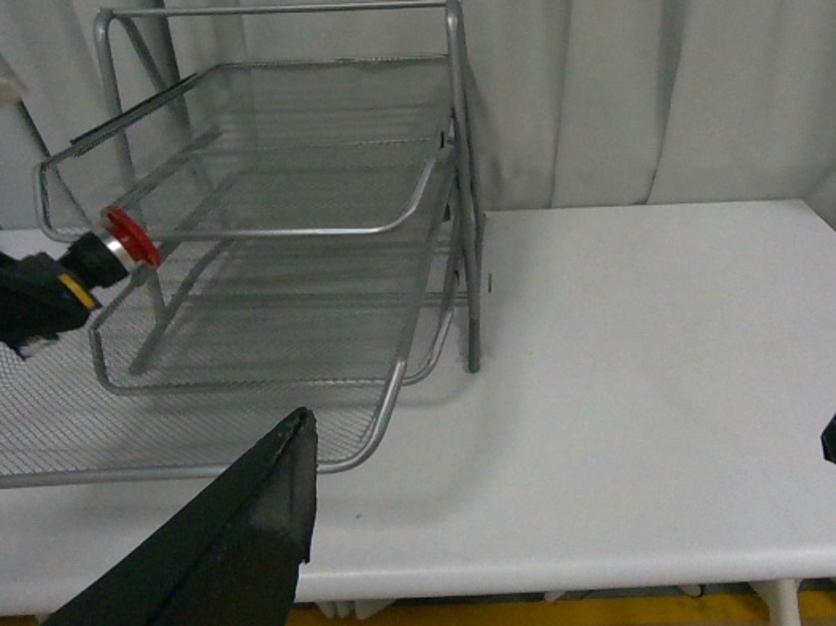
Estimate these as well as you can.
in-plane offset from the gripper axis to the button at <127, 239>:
left 212 mm and down 88 mm
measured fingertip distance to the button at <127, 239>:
324 mm
